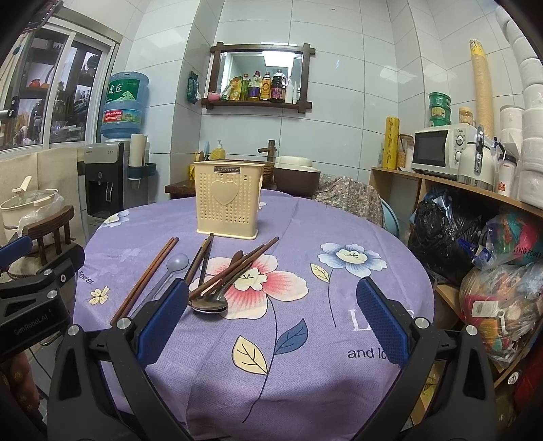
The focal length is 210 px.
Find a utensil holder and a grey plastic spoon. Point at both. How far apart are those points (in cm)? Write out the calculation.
Utensil holder: pixel (228, 204), depth ≈ 41.6 cm
Grey plastic spoon: pixel (178, 263), depth ≈ 29.4 cm
Gap in the image plane ≈ 11.3 cm
Depth gap = 41.6 − 29.4 = 12.2 cm
Straight-line distance = √(gap in the image plane² + depth gap²) = √(11.3² + 12.2²) = 16.6 cm
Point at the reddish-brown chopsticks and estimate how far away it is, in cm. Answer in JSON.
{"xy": [149, 275], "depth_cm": 26.1}
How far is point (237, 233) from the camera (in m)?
0.436
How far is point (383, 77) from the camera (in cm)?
116.5
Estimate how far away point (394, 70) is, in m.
1.132
